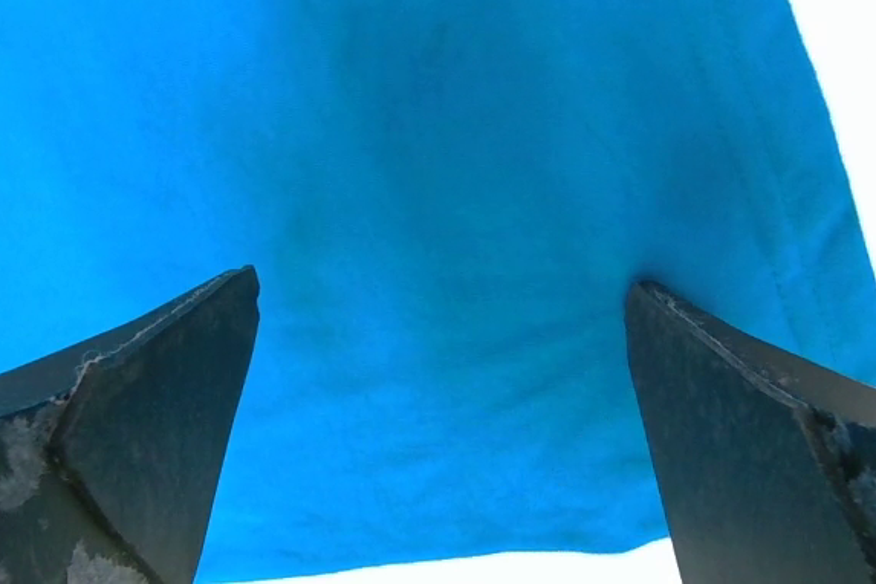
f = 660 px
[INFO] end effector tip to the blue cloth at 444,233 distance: 17 mm
